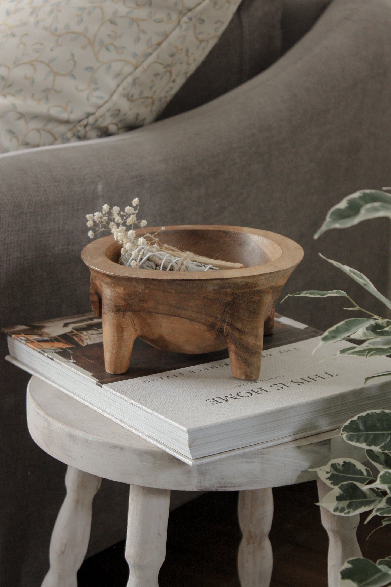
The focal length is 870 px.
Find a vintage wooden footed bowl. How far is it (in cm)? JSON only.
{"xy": [192, 296], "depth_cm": 73.1}
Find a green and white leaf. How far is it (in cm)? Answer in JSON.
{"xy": [316, 294], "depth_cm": 76.6}
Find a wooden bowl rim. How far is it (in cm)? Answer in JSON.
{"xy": [118, 270], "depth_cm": 73.8}
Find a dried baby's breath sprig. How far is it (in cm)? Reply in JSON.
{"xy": [146, 243], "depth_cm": 81.9}
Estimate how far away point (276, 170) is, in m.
1.135
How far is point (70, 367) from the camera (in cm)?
77.9
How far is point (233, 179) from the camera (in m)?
1.081
